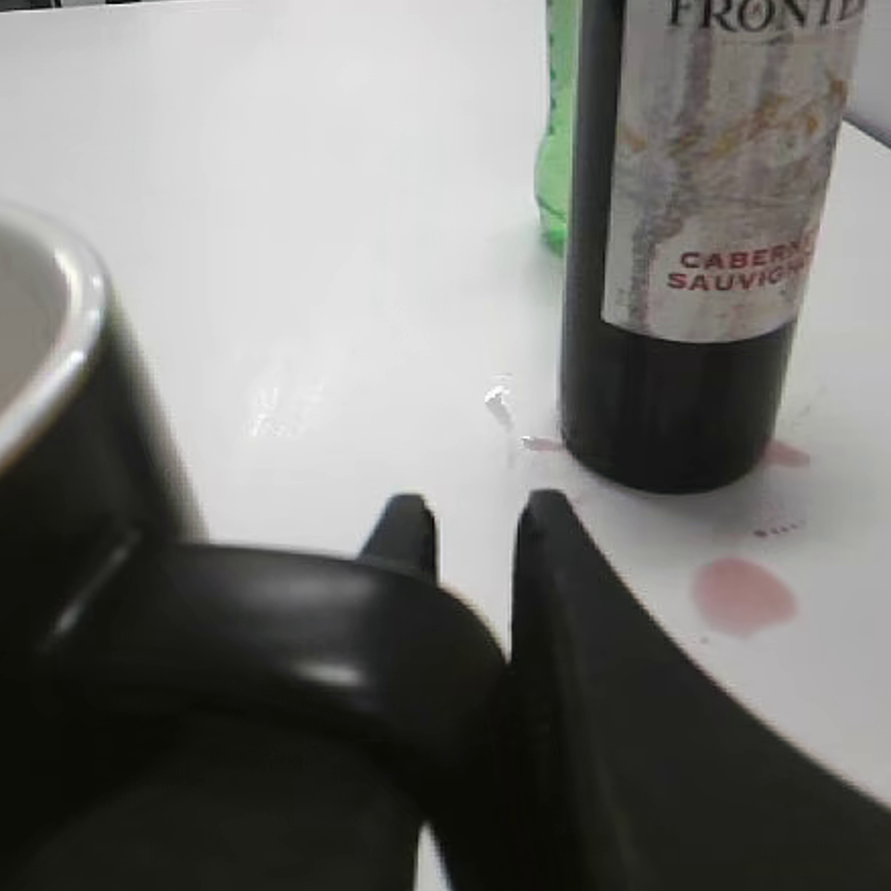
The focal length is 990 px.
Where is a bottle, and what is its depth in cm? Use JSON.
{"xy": [721, 19], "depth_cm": 18.9}
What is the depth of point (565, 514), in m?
0.111
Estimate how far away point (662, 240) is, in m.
0.215
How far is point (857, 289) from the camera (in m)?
0.342
